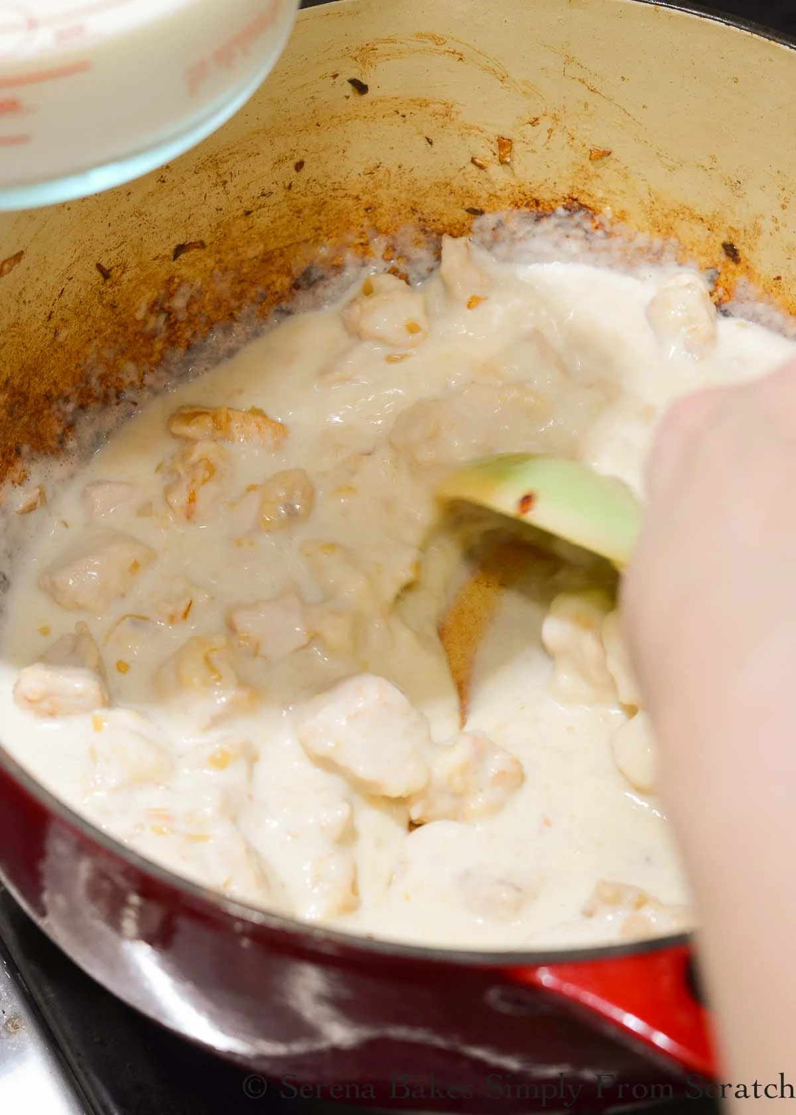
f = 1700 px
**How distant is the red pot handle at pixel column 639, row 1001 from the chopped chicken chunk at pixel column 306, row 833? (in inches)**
6.7 inches

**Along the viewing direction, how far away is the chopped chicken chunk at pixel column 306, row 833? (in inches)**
22.0 inches

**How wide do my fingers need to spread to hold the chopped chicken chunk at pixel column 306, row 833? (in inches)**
1.3 inches

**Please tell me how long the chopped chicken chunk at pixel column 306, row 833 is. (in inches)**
2.3 inches

